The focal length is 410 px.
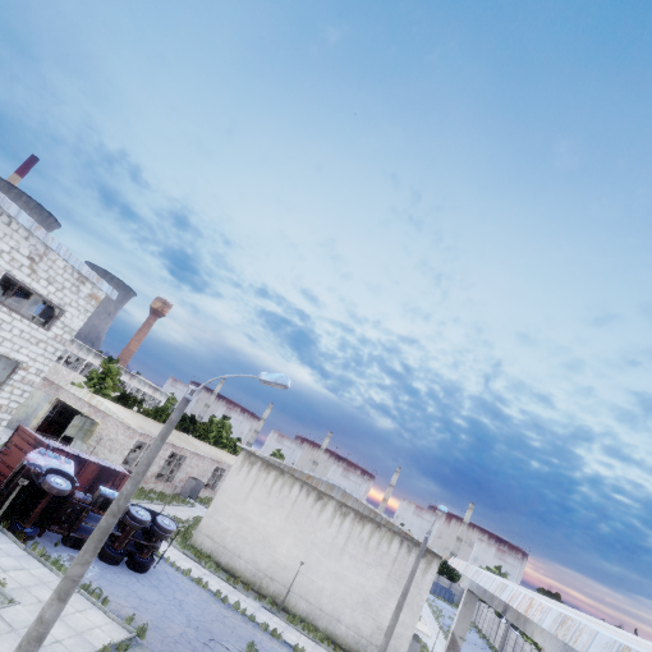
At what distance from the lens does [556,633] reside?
4794 millimetres

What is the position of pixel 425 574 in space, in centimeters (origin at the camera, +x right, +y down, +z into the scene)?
(662, 1673, 2643)

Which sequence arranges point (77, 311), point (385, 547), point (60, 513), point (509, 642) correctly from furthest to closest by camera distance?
point (509, 642)
point (385, 547)
point (60, 513)
point (77, 311)

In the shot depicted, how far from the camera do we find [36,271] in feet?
49.9

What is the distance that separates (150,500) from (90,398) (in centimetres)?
1075

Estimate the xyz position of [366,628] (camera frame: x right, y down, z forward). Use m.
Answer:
(2.62, 19.75, 25.52)

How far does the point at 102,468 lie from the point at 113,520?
1773cm

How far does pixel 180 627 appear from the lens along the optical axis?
17778mm

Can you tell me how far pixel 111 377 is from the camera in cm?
5254

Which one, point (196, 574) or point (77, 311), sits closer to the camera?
point (77, 311)

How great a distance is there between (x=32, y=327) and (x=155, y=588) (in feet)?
46.7

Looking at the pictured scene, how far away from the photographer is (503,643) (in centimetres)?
5171

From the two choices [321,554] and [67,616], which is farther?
[321,554]

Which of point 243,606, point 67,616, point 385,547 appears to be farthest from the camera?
point 385,547

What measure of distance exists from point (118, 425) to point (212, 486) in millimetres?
24021

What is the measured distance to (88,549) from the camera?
9.75 m

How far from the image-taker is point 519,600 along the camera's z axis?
20.9 ft

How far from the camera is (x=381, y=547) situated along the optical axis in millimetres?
27459

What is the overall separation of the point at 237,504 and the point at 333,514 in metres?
7.27

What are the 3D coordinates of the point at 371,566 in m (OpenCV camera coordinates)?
(3.10, 16.56, 27.02)

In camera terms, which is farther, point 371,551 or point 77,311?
point 371,551

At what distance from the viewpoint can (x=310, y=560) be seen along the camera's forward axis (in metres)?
27.7

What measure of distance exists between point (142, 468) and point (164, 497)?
3339cm
